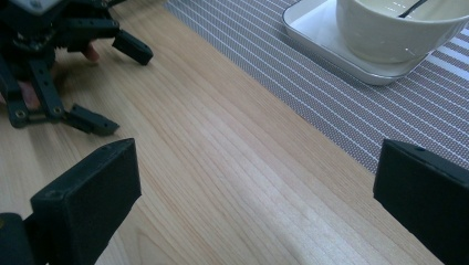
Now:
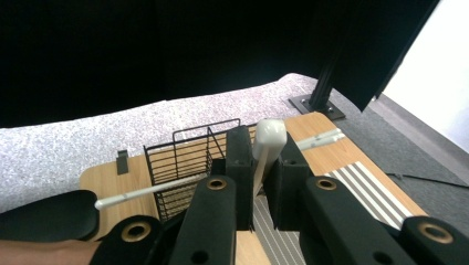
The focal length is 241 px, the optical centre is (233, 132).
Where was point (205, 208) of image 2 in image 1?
on the gripper
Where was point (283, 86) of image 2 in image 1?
out of view
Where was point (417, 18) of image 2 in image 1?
out of view
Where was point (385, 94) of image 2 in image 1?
out of view
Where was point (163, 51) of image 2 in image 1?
out of view
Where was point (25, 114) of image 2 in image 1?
out of view
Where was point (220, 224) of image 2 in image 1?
on the gripper
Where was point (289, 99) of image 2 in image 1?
out of view
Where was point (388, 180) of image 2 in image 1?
out of view
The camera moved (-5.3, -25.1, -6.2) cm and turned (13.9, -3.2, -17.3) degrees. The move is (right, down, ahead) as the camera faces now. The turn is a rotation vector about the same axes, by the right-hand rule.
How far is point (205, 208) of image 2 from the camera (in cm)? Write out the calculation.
Match in image 1: it moves with the camera, so can't triangulate
Depth by eye: about 6.1 cm
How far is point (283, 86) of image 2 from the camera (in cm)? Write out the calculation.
Match in image 1: out of view, so can't triangulate
Depth by eye: about 190.5 cm
